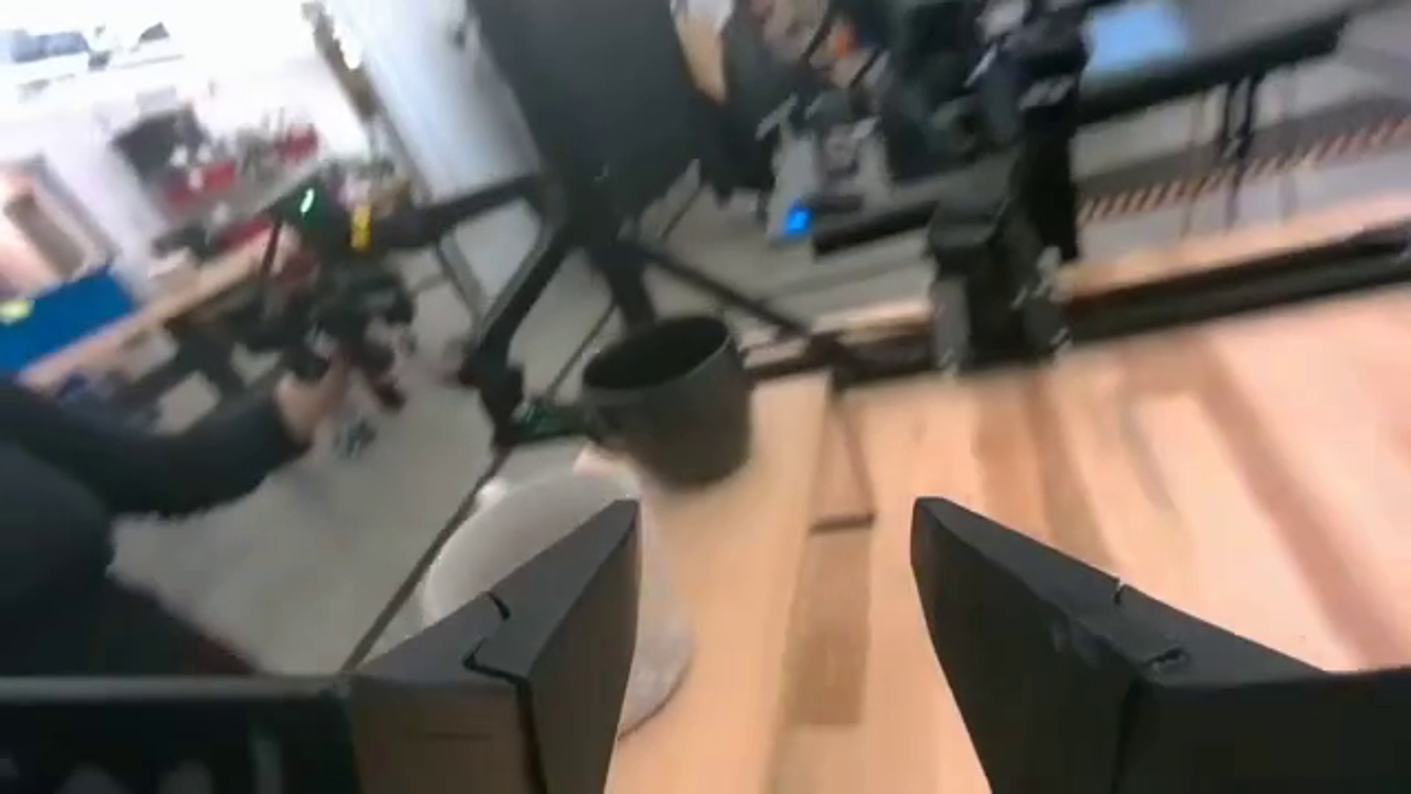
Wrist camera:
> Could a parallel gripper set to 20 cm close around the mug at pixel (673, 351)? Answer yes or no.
yes
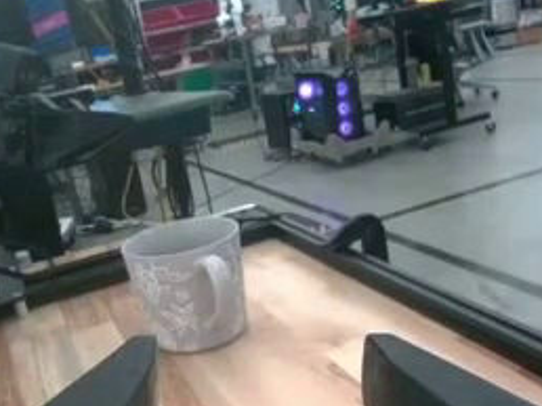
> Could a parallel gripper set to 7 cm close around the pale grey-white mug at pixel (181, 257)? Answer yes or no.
no
